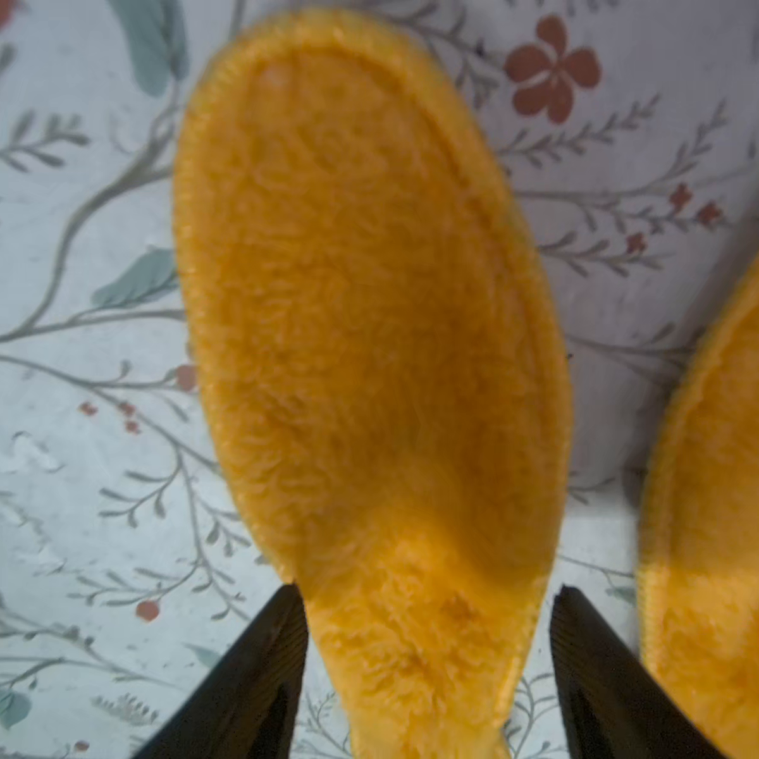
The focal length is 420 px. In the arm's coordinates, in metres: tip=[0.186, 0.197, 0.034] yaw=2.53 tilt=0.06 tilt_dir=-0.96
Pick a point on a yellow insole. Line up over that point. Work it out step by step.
Yellow insole: pixel (380, 346)
Spot straight below the gripper: (432, 580)
Offset right in the picture ~ -0.012 m
Offset up in the picture ~ 0.054 m
Picture right, in the arm's axes = (cos(yaw), sin(yaw)) = (cos(2.53), sin(2.53)) = (-0.819, 0.574)
Picture up, in the arm's axes = (-sin(yaw), cos(yaw)) = (-0.574, -0.819)
Move = offset right * picture right + offset up * picture up = -0.012 * (-0.819, 0.574) + 0.054 * (-0.574, -0.819) = (-0.021, -0.051) m
Target = tip + move = (0.186, 0.197) + (-0.021, -0.051) = (0.165, 0.146) m
Length of the move = sqrt((-0.021)**2 + (-0.051)**2) = 0.055 m
Lined up already (within 0.02 m)? 0.055 >= 0.02, so no
